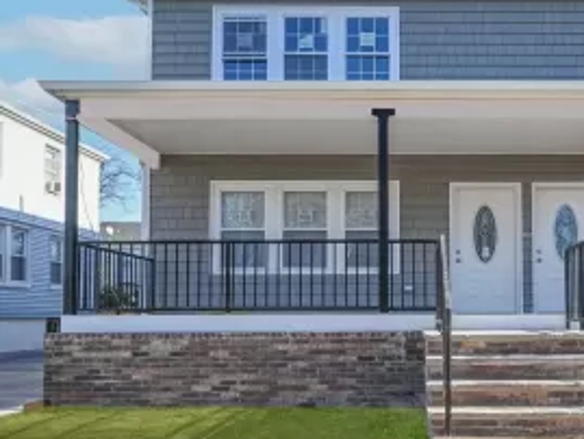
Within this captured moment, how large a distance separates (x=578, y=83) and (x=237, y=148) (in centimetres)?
496

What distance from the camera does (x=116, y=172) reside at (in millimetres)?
39363

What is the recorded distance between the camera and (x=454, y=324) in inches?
405

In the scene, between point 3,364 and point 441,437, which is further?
point 3,364

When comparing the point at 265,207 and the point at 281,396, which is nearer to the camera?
the point at 281,396

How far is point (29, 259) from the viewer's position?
2411 cm

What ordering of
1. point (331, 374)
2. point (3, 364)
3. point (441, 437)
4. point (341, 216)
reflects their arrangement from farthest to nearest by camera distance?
point (3, 364)
point (341, 216)
point (331, 374)
point (441, 437)

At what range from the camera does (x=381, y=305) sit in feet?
31.5

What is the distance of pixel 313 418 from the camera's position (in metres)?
8.35

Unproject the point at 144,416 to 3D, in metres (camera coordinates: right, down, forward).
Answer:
(-1.44, 1.98, 8.84)

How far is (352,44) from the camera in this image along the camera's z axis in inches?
523

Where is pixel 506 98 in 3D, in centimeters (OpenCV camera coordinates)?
(253, -142, 995)

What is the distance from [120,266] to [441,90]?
4670 millimetres

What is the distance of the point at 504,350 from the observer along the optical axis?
815 centimetres

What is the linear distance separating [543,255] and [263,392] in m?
4.99

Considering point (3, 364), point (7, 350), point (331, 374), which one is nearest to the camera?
point (331, 374)

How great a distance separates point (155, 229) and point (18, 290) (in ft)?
37.7

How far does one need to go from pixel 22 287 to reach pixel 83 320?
566 inches

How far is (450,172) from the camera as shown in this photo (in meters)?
12.4

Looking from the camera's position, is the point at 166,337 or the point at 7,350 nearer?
the point at 166,337

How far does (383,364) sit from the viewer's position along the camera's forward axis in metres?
9.26

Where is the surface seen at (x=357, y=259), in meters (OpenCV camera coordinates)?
(0.87, 0.53, 11.19)

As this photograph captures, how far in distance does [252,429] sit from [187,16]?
7.75 metres
